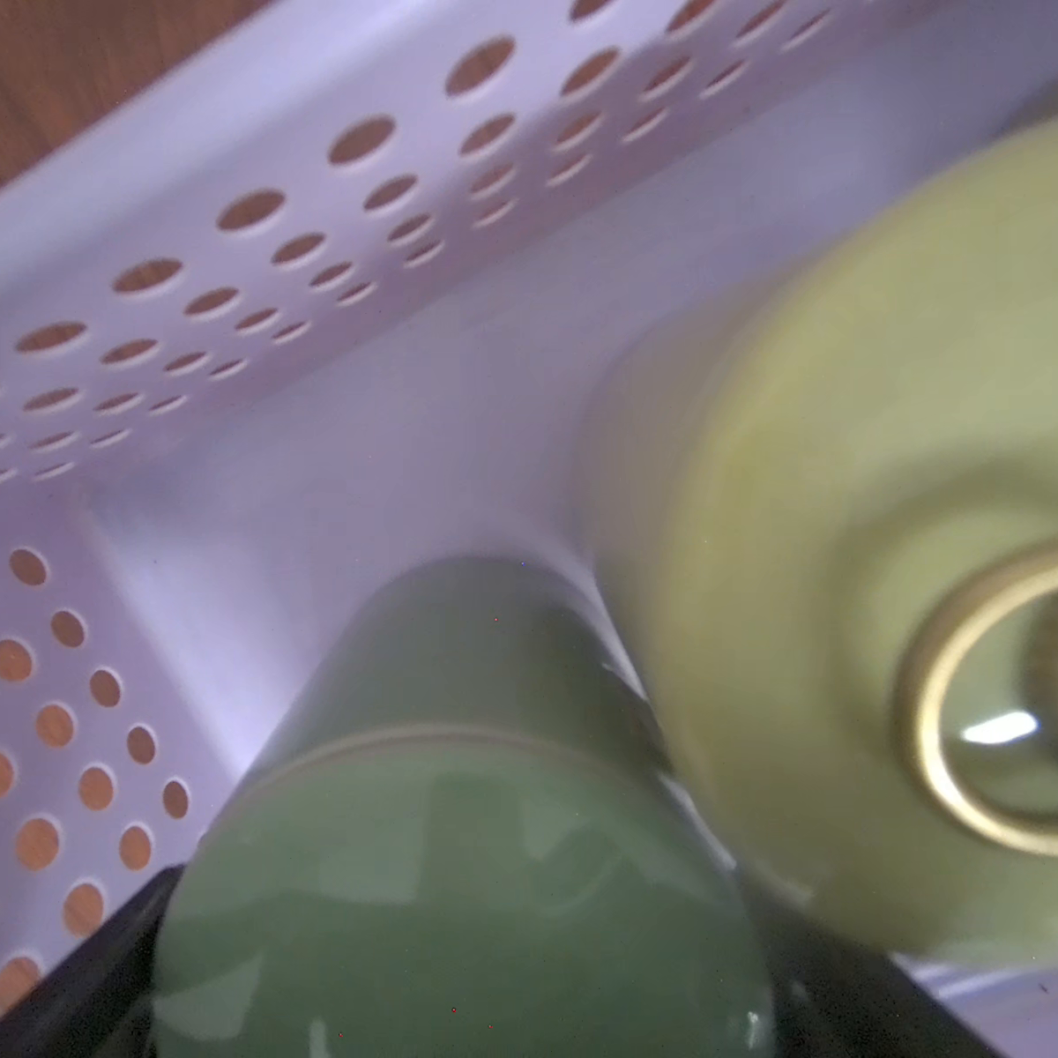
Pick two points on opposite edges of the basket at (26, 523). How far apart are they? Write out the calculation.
Actual span ≈ 10.7 cm
Edges: (158, 85), (508, 551)
Span in pixels = sqrt((508 - 158)^2 + (551 - 85)^2) = 583 px
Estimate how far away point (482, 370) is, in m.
0.140
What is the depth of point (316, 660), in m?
0.159
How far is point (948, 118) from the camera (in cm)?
12.2
